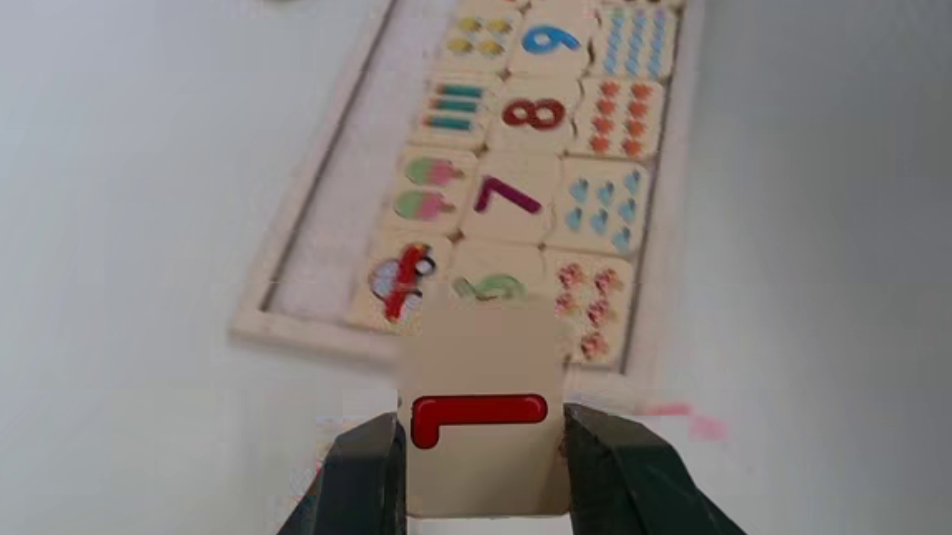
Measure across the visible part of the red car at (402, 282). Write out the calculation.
Actual span ~ 2.0 cm
Opposite edges: (379, 297), (434, 264)
Span in the image = sqrt((434 - 379)**2 + (297 - 264)**2) = 64 px
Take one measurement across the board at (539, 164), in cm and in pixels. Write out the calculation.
Actual span ~ 12.6 cm
Opposite edges: (323, 122), (681, 192)
Span in the image = sqrt((681 - 323)**2 + (192 - 122)**2) = 365 px
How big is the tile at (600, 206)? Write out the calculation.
Actual span ~ 2.7 cm
Opposite edges: (555, 200), (645, 212)
Span in the image = sqrt((645 - 555)**2 + (212 - 200)**2) = 91 px
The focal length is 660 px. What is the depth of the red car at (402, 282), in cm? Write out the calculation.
Depth = focal length * actual span / span in the image = 660 * 2.0 / 64 = 20.6 cm
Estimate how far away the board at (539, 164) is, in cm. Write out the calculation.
Depth = focal length * actual span / span in the image = 660 * 12.6 / 365 = 22.8 cm
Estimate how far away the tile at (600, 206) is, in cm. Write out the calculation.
Depth = focal length * actual span / span in the image = 660 * 2.7 / 91 = 19.6 cm
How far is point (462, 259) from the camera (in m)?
0.199
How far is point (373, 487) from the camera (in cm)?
7.5
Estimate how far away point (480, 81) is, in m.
0.231
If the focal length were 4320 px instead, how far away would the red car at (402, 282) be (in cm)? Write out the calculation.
Depth = focal length * actual span / span in the image = 4320 * 2.0 / 64 = 135.0 cm
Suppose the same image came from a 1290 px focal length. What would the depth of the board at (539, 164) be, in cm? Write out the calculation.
Depth = focal length * actual span / span in the image = 1290 * 12.6 / 365 = 44.5 cm
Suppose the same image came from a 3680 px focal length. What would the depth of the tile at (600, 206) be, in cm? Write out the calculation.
Depth = focal length * actual span / span in the image = 3680 * 2.7 / 91 = 109.2 cm
